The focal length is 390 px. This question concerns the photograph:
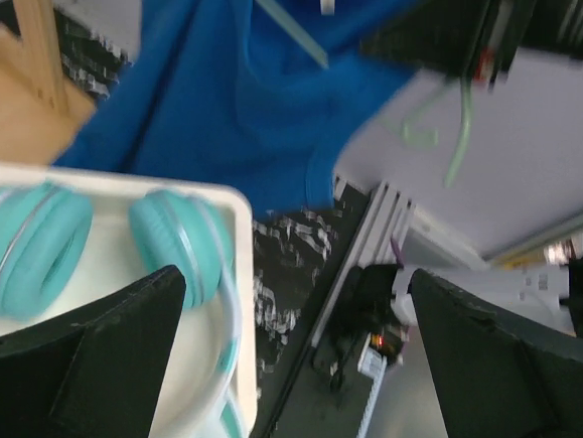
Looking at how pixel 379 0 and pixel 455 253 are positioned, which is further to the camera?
pixel 455 253

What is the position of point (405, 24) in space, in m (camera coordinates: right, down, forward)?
(0.078, -0.133, 0.267)

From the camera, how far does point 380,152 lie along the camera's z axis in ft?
2.521

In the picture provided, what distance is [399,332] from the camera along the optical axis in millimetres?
654

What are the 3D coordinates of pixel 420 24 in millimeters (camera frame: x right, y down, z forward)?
(87, -131, 261)

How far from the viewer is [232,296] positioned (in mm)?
283

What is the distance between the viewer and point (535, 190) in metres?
0.680

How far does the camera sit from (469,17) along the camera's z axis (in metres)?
0.243

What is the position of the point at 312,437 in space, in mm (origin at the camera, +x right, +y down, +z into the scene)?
(29, 300, 530)

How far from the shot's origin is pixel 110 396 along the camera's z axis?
92mm

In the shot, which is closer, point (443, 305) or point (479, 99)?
point (443, 305)

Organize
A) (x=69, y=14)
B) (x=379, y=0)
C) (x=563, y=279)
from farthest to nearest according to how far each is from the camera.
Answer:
(x=69, y=14) → (x=563, y=279) → (x=379, y=0)

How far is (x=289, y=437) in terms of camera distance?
52.0 cm

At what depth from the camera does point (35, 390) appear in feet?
0.219

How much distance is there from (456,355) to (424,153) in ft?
2.211

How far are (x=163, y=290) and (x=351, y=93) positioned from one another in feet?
0.748

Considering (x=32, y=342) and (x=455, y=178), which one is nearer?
(x=32, y=342)

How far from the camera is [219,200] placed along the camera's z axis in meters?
0.327

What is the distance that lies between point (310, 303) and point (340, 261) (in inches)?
4.08

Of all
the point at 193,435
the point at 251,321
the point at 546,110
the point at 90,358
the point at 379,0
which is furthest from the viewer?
the point at 546,110

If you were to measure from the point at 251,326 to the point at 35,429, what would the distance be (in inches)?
9.51

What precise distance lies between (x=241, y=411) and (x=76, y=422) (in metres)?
0.201

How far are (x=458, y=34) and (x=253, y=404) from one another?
0.958 ft
